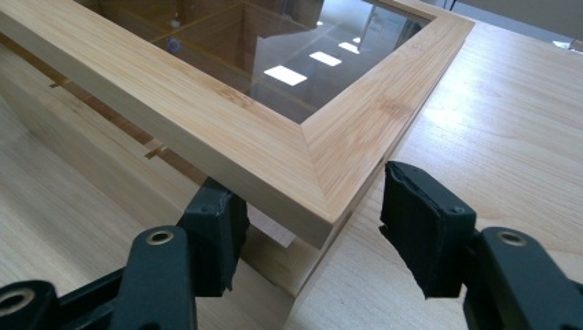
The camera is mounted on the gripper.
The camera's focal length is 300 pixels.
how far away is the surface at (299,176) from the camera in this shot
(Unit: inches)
2.9 inches.
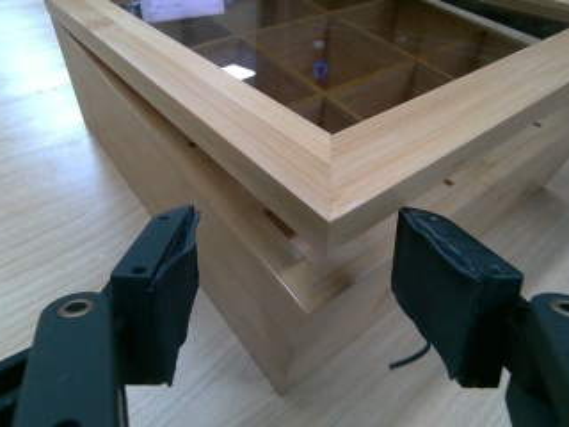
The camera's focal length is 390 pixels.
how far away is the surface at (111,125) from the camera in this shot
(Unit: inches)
8.1 inches.
